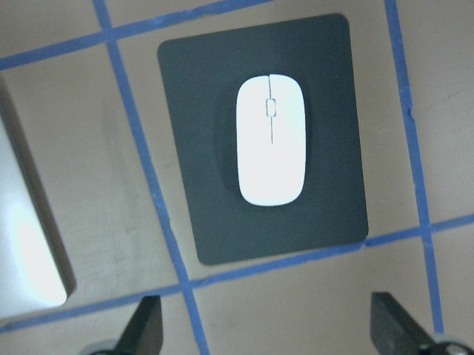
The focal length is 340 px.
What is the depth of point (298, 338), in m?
0.347
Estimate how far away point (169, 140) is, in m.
0.308
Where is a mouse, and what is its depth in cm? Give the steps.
Position in the image: (270, 118)
Edge pixels: (269, 75), (272, 205)
Size in the image = √((272 - 269)² + (205 - 75)²) = 130 px
Physical size ≈ 11.4 cm
Distance = focal length · physical size / size in the image = 340 · 11.4 / 130 = 29.8 cm
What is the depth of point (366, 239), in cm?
33.0
